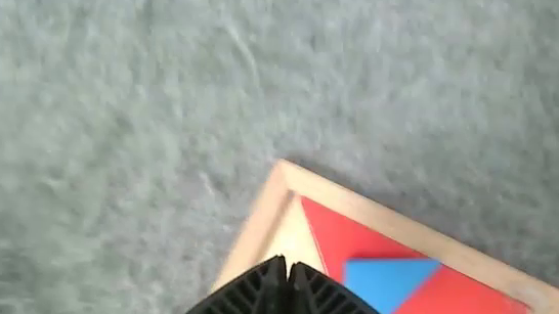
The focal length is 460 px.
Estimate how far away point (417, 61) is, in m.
0.182
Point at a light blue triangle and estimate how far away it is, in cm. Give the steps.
Position in the image: (382, 281)
Edges: (392, 259), (392, 312)
Size in pixels = 312 - 259 = 53 px
Physical size ≈ 2.0 cm
Distance from the camera = focal length × physical size / size in pixels = 460 × 2.0 / 53 = 17.4 cm
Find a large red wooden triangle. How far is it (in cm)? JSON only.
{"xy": [453, 306], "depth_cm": 17.2}
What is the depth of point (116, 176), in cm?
19.2
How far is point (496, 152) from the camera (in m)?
0.180
